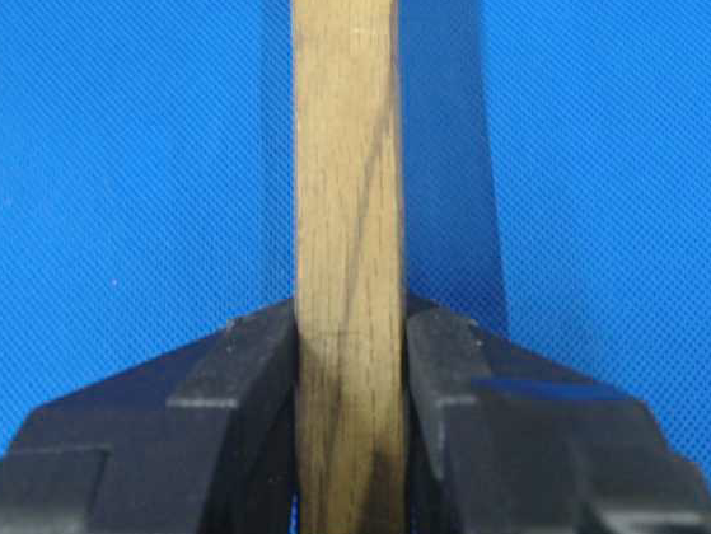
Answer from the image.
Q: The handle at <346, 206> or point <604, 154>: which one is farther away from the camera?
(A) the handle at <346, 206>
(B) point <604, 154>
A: B
